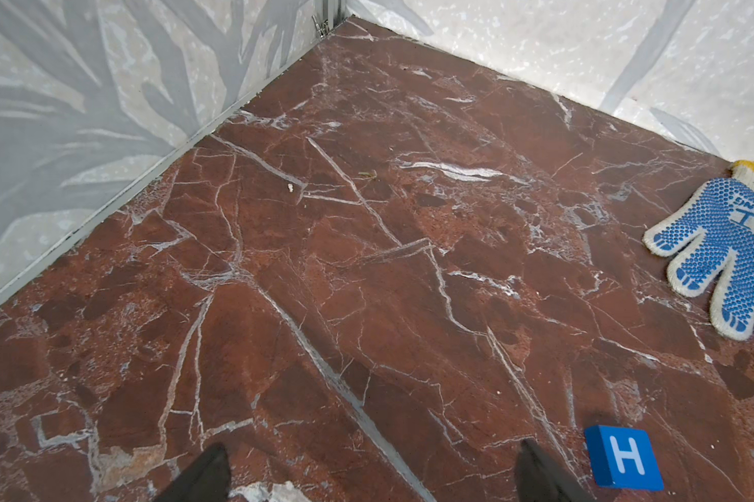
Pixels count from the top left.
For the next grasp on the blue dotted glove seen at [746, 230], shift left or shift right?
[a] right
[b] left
[a]
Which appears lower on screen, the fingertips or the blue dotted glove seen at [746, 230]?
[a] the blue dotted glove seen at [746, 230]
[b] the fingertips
[b]
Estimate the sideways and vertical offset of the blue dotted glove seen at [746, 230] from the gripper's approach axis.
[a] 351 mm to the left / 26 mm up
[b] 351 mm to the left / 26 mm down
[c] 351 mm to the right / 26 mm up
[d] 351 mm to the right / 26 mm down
[d]
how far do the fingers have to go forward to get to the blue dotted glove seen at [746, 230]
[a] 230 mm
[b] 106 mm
[a]
